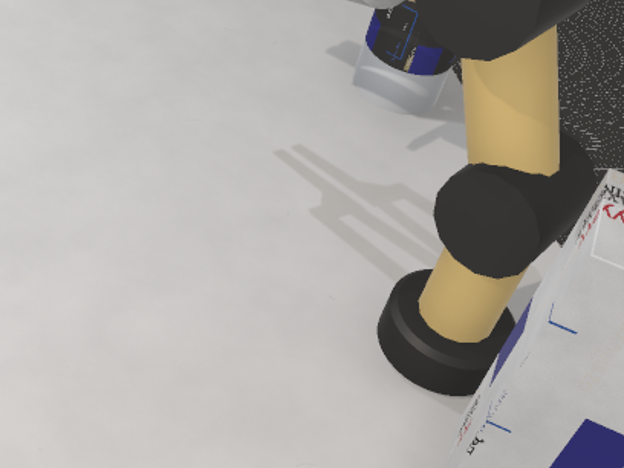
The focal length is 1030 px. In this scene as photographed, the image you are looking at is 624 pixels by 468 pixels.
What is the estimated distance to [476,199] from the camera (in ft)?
1.868

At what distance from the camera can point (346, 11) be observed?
3.192ft

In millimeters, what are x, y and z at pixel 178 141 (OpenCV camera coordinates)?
(-101, -69, 773)

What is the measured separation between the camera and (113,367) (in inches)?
23.77

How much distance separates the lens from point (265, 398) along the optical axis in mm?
616

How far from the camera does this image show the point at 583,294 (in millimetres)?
466

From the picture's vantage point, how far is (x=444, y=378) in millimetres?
640

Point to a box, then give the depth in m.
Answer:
(595, 361), 0.486 m

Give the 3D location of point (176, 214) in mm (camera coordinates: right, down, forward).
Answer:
(-94, -13, 714)

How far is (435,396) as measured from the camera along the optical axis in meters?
0.652

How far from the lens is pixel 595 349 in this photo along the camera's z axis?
0.482m
